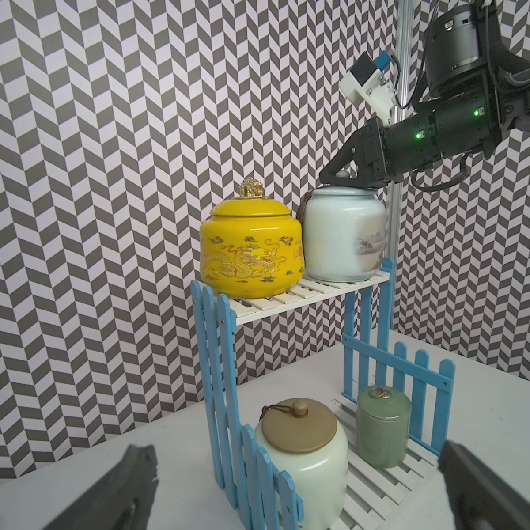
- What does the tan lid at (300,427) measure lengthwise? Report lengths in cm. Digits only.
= 9.8
